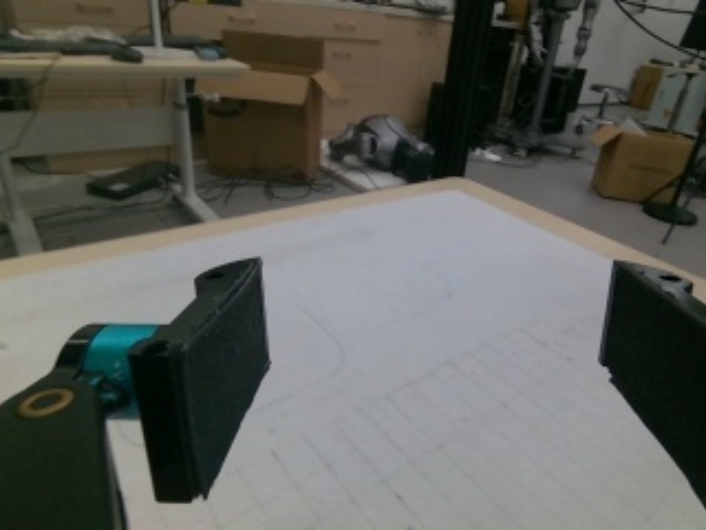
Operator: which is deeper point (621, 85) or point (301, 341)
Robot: point (621, 85)
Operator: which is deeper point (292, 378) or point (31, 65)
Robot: point (31, 65)
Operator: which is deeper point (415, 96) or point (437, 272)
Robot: point (415, 96)
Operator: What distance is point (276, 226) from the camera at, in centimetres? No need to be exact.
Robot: 51
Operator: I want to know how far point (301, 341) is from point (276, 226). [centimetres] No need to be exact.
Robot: 19
